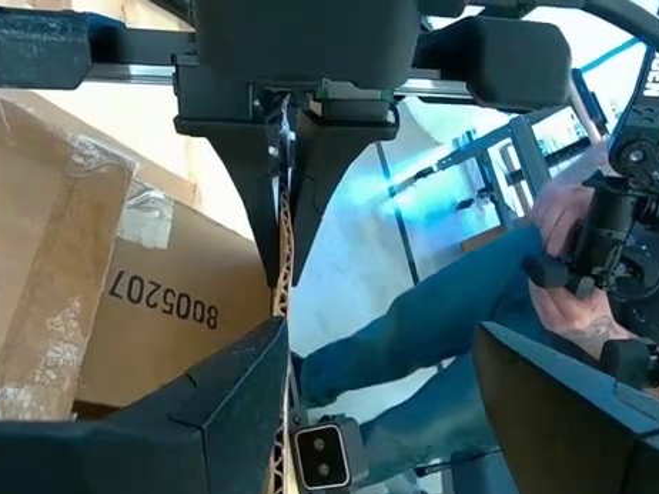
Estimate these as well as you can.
Report the distance the brown cardboard box at (187, 294) lies ahead of the fingertips along the gripper's heading. 11.2 centimeters
By how much, and which way, is the brown cardboard box at (187, 294) off to the side of the gripper? 8.1 centimeters left
